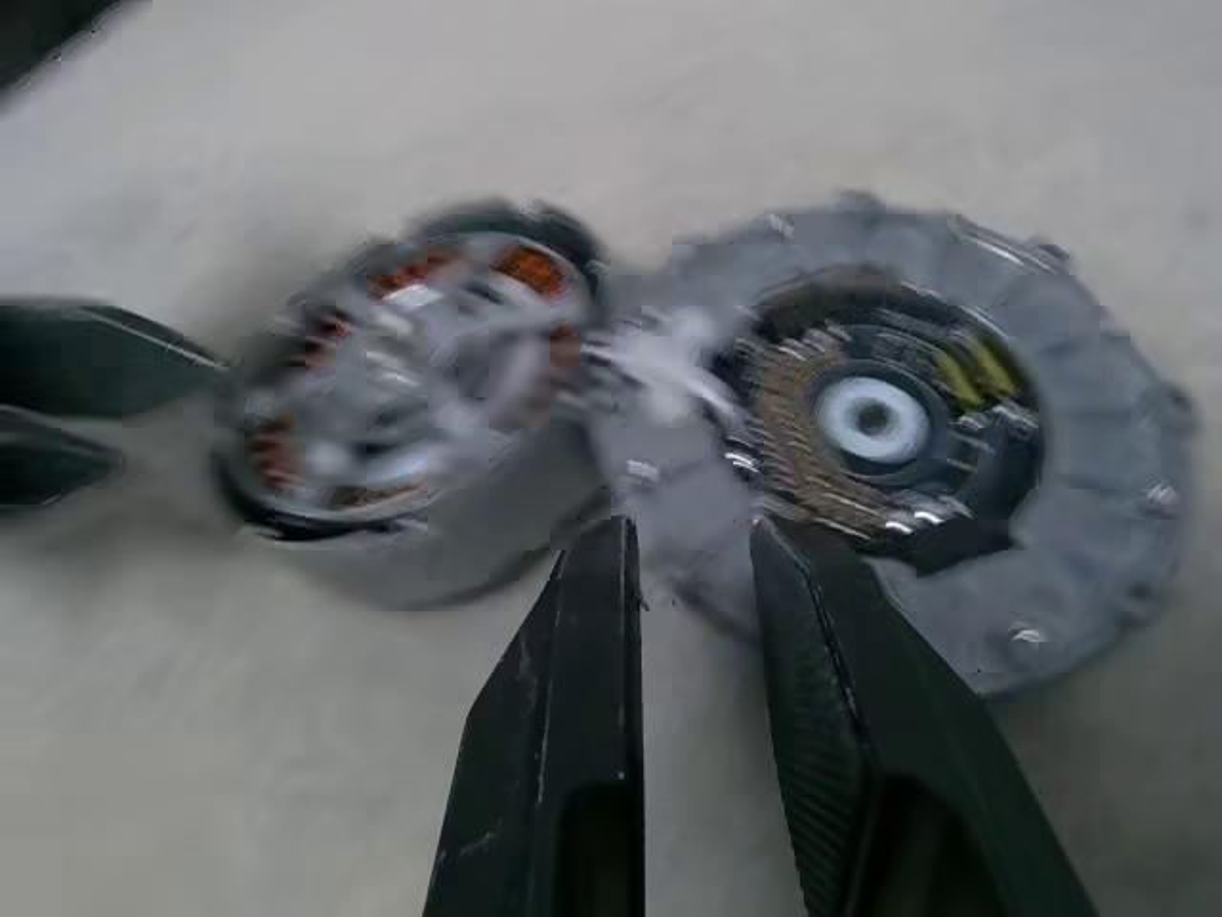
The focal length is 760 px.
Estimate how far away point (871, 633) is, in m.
0.069
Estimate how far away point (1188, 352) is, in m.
0.129
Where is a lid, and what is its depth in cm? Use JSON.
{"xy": [900, 428], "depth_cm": 11.7}
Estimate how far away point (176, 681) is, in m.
0.153
